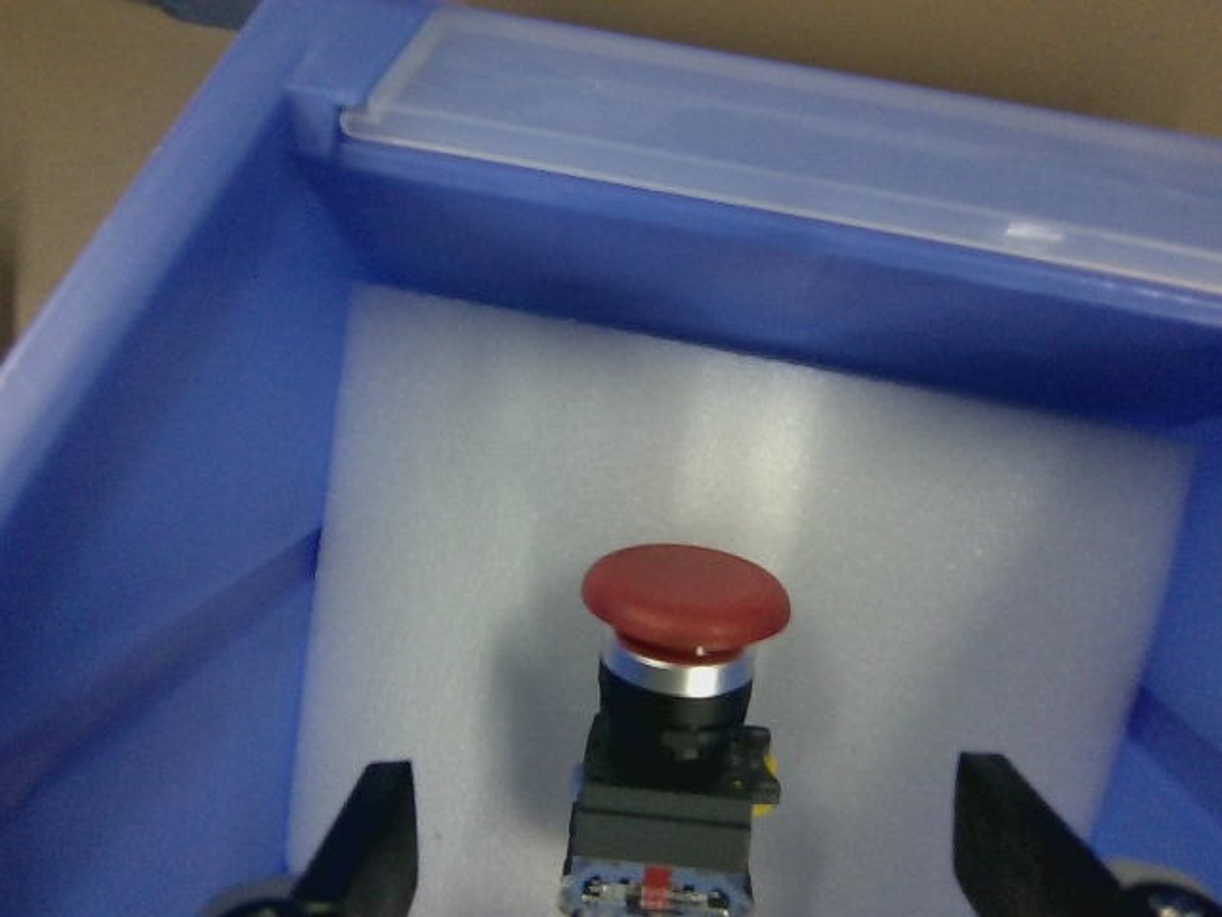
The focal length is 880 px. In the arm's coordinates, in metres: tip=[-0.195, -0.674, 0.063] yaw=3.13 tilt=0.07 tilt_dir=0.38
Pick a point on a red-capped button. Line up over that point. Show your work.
Red-capped button: at (684, 602)
Spot straight below the gripper: (682, 762)
Error right in the image ≈ 0.001 m
Error up in the image ≈ 0.031 m
Image right, in the arm's axes = (cos(yaw), sin(yaw)) = (cos(3.13), sin(3.13)) = (-1.000, 0.012)
Image up, in the arm's axes = (-sin(yaw), cos(yaw)) = (-0.012, -1.000)
Move = error right × image right + error up × image up = 0.001 × (-1.000, 0.012) + 0.031 × (-0.012, -1.000) = (-0.001, -0.031) m
Goal = tip + move = (-0.195, -0.674) + (-0.001, -0.031) = (-0.196, -0.705) m
Length of the move = √((-0.001)² + (-0.031)²) = 0.031 m
Already lined up (within 0.02 m)? 0.031 ≥ 0.02, so no
